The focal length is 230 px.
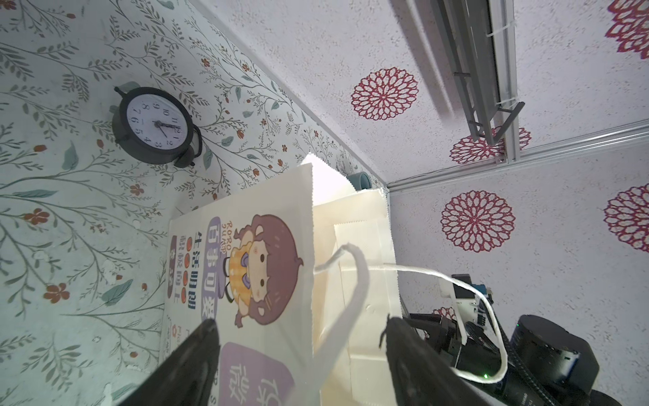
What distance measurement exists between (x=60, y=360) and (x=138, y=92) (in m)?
0.289

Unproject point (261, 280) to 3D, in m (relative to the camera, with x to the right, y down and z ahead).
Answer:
(-0.030, 0.051, 0.156)

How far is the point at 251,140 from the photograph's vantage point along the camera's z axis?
45.9 centimetres

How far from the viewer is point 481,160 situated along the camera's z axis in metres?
0.806

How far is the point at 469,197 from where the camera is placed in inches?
32.27

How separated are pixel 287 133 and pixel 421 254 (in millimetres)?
683

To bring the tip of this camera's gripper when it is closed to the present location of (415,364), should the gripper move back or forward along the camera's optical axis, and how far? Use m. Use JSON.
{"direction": "back", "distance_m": 0.023}

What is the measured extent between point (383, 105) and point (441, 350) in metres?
0.549

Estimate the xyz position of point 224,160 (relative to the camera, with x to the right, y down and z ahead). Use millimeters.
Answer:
(-145, -69, 404)

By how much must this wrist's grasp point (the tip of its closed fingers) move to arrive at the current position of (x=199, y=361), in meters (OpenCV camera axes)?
(-0.035, -0.001, -0.018)

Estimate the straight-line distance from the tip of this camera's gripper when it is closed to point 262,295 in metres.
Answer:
0.067

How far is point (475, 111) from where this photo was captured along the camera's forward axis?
0.489 m

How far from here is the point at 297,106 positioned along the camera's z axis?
0.592 metres

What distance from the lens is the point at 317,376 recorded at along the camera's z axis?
11.6cm

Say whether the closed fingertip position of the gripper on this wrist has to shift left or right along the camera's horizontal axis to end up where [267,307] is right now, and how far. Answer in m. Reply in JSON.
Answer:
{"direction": "left", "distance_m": 0.024}

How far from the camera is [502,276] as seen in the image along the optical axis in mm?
700

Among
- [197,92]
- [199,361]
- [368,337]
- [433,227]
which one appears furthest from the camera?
[433,227]

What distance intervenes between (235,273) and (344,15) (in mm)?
497

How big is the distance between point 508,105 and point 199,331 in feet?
2.460

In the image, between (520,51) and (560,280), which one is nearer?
(520,51)

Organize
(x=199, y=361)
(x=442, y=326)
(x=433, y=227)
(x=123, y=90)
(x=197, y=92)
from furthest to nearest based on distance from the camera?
(x=433, y=227) → (x=197, y=92) → (x=442, y=326) → (x=123, y=90) → (x=199, y=361)

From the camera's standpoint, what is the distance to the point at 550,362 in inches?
10.69

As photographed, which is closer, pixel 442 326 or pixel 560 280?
pixel 442 326

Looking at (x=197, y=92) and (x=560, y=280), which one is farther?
(x=560, y=280)

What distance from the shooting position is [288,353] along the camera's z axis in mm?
130

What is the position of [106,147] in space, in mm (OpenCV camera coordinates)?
(-249, -64, 283)

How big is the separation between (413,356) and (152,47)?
0.467m
